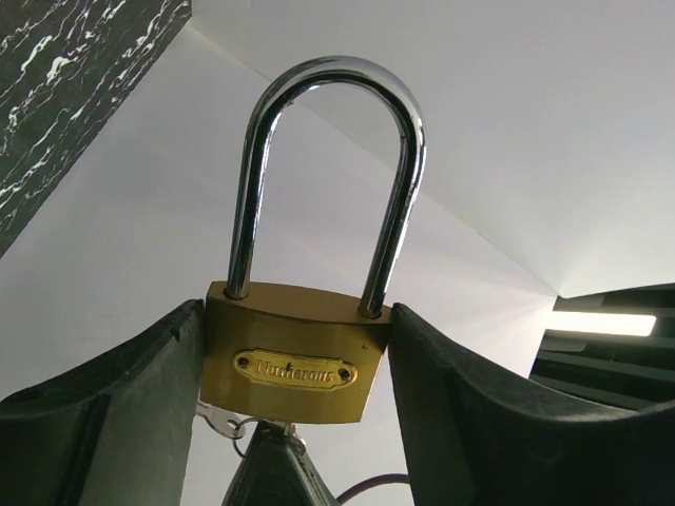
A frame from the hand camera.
[request] Range to the chrome shackle at pixel x=339, y=72? (in cm) Leave out the unit.
[reply] 11.3
[request] the depth at the lock at pixel x=296, y=365? (in cm) Leave out the unit.
[reply] 13.3
[request] How far away does the point at x=671, y=339 sit from the point where this was shot? (in cm) Leave out the unit.
[reply] 208.2
[request] Depth reading at the point at x=628, y=177? (in cm) Leave out the unit.
[reply] 66.7
[request] In this picture, how far from the camera is the point at x=608, y=393? (in cm) Leave out the unit.
[reply] 223.2
[request] What distance separates the point at x=139, y=285 from the camera? (in cm) Leave out the unit.
[reply] 79.2
[request] Which of the point at x=323, y=389 or the point at x=410, y=34 is the shorter distance from the camera?
[reply] point at x=323, y=389
[request] Guess how far the point at x=518, y=178 is from the lens. (in cm) Leave out the unit.
[reply] 78.1
